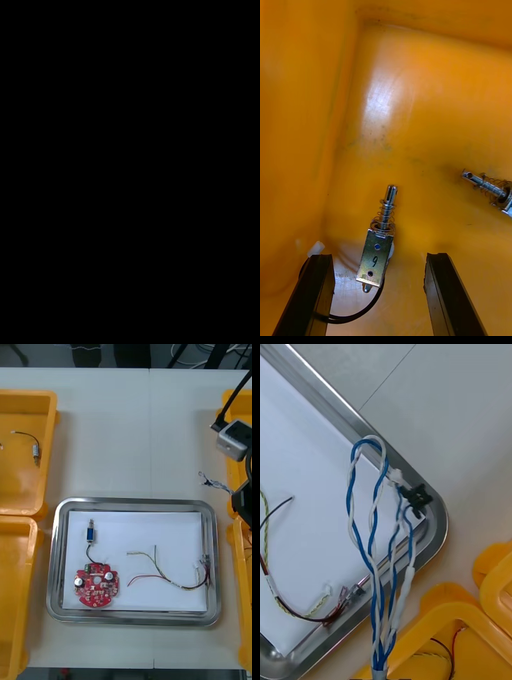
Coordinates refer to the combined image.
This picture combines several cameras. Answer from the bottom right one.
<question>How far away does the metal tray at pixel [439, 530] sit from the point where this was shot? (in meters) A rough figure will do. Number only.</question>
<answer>0.25</answer>
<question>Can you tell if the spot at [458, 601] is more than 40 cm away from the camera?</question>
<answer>No.</answer>
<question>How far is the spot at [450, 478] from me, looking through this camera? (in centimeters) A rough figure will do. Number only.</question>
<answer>28</answer>
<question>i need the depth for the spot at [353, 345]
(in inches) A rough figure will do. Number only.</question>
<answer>11</answer>
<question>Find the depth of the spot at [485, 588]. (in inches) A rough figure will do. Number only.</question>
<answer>9</answer>
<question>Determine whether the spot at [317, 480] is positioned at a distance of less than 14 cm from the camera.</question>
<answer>No.</answer>
